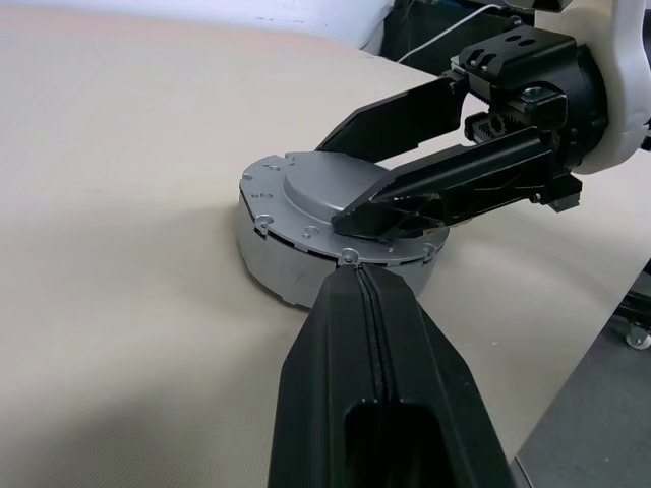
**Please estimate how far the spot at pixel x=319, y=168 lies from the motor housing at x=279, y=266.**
5.2 cm

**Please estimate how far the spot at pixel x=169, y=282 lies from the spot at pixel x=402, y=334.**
12.9 cm

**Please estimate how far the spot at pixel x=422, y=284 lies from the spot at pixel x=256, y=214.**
7.4 cm

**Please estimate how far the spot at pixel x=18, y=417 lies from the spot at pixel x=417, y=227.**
13.6 cm

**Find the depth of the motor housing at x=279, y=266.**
15.4 cm

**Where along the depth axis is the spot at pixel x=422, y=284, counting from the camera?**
17.0 cm

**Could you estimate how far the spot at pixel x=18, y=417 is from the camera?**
11.5 cm

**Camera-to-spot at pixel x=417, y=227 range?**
14.2 cm

